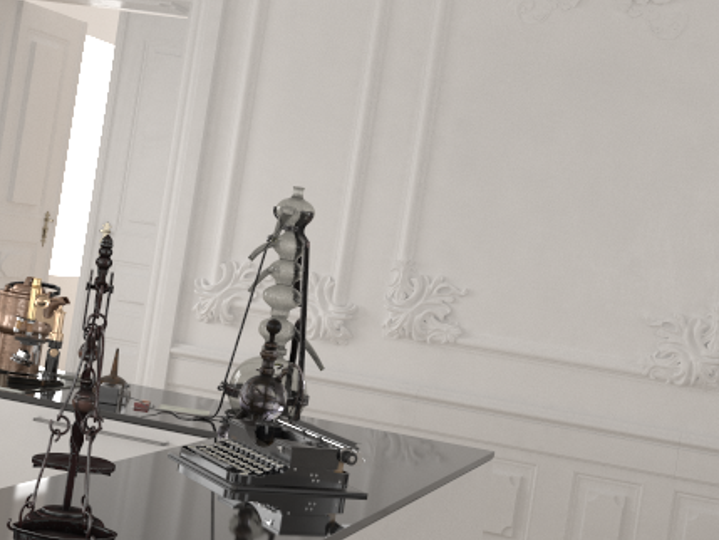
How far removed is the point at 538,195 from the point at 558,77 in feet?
1.73

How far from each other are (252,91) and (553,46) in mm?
1421

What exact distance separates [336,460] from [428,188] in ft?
11.9

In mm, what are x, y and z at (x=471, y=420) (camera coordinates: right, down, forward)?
(498, 662, 6561)

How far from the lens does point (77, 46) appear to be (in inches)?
332

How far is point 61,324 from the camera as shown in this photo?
13.9 feet

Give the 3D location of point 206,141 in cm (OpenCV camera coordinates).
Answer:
(-71, -60, 696)

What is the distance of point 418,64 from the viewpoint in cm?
669

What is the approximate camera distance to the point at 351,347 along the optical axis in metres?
6.74

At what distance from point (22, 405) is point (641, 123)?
11.1 ft

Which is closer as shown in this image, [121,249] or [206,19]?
[206,19]

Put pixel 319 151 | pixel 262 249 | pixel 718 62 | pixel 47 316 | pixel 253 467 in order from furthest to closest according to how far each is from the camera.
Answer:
1. pixel 319 151
2. pixel 718 62
3. pixel 47 316
4. pixel 262 249
5. pixel 253 467

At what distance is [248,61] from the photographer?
6.88 m

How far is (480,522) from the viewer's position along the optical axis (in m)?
4.16

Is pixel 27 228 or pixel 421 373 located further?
pixel 27 228

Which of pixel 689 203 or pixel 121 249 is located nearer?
pixel 689 203

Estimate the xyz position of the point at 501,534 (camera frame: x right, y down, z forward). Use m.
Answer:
(0.63, 1.16, 6.52)

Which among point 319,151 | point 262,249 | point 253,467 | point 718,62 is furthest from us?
point 319,151

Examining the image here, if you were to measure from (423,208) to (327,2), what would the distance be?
1062mm

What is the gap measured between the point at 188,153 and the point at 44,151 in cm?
163

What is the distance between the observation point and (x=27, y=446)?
12.9ft

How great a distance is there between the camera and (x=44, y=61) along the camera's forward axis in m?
8.12

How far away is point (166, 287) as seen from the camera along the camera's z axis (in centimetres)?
695
